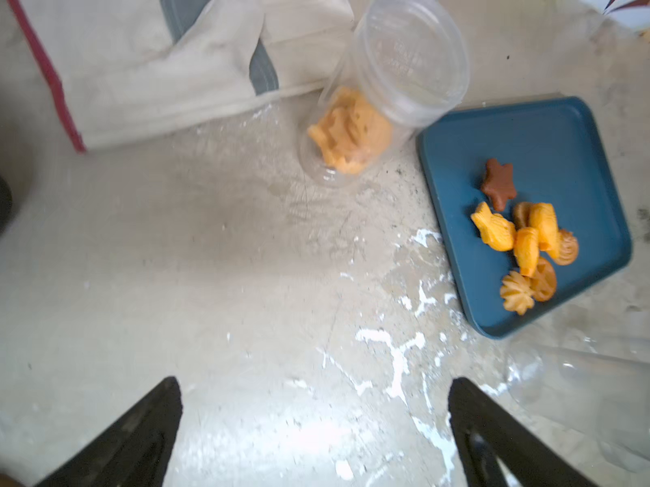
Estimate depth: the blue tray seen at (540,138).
around 0.354 metres
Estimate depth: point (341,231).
around 0.243 metres
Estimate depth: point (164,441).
around 0.084 metres
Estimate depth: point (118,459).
around 0.065 metres
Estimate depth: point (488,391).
around 0.280 metres
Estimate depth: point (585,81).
around 0.419 metres
